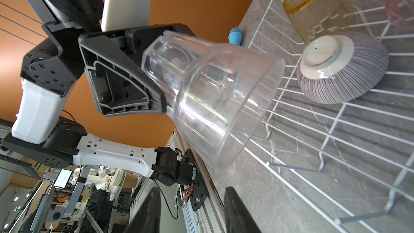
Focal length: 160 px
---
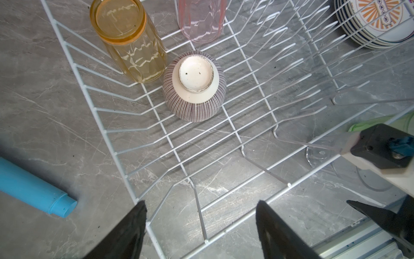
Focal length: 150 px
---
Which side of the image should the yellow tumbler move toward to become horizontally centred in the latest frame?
right
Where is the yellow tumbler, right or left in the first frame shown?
right
